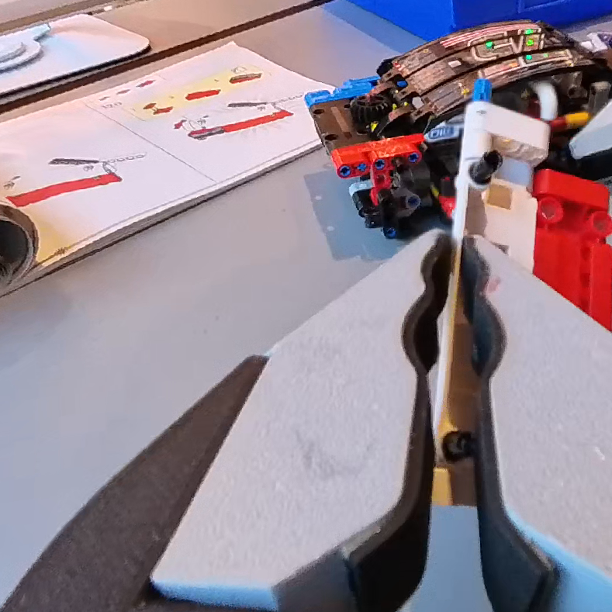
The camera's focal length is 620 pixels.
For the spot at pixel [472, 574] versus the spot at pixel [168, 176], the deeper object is the spot at pixel [168, 176].
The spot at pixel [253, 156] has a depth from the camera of 39.9 centimeters.
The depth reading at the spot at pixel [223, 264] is 32.3 centimeters.
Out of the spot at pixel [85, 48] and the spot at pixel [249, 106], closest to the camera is the spot at pixel [249, 106].
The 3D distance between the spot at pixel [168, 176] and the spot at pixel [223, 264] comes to 9.8 centimeters.
